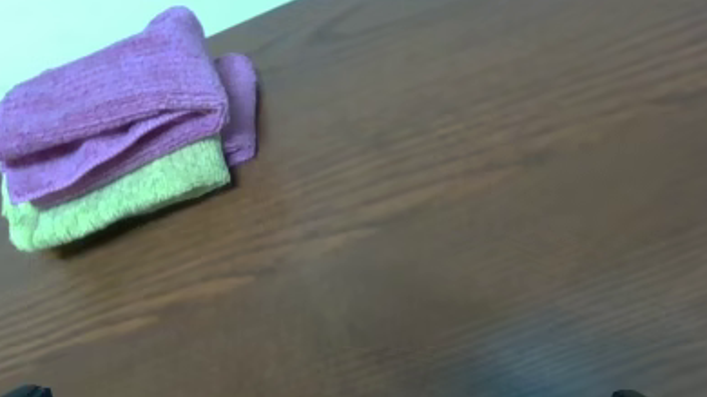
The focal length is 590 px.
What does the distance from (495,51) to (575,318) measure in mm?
224

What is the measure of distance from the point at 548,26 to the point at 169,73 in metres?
0.260

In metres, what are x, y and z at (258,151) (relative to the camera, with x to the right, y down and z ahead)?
(-0.068, -0.033, 0.417)

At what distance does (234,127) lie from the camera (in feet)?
1.337

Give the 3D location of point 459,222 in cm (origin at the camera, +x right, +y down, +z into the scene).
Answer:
(5.5, 1.3, 31.3)

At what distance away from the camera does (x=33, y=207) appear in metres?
0.357

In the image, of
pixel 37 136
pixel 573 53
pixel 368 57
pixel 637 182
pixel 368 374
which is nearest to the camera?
pixel 368 374

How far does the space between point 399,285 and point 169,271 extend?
0.147m

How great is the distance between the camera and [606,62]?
0.372 metres

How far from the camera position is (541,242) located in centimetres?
28.8

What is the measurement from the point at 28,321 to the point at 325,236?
7.85 inches

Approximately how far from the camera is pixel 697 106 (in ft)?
1.057

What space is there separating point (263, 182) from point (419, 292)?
0.484ft

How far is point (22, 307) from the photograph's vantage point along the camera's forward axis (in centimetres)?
37.1

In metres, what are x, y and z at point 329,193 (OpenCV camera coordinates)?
(-0.016, -0.003, 0.360)

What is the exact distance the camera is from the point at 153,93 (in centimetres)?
35.2

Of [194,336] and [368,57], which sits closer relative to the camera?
[194,336]

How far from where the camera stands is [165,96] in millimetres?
352

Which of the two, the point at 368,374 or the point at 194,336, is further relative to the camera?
the point at 194,336

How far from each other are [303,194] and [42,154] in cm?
16.2

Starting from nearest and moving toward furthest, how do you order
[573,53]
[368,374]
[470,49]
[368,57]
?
1. [368,374]
2. [573,53]
3. [470,49]
4. [368,57]

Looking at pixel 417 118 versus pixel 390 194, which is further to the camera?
pixel 417 118

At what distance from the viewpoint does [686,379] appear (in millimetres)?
223
